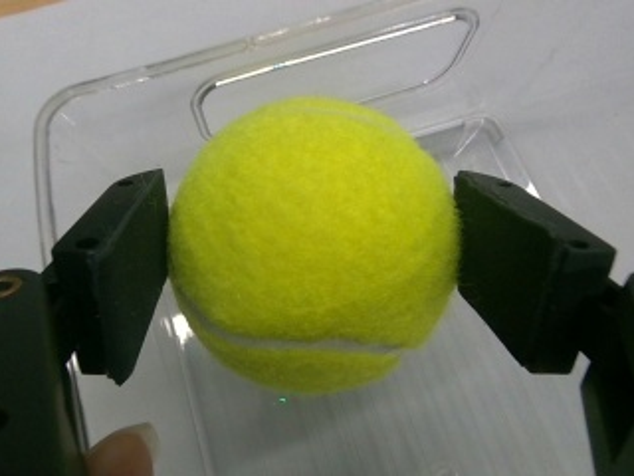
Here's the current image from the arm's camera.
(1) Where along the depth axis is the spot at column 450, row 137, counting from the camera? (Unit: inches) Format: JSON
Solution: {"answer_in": 7.2}
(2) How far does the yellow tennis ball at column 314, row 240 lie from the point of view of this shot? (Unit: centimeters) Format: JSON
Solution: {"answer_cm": 6.6}
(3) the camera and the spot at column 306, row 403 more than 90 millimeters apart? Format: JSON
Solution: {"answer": true}
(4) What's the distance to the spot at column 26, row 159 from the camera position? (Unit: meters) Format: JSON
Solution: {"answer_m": 0.182}
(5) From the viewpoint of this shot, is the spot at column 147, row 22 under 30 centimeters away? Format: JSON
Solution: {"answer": true}
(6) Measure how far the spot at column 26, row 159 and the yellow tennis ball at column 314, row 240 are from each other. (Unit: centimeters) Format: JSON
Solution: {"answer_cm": 17.7}
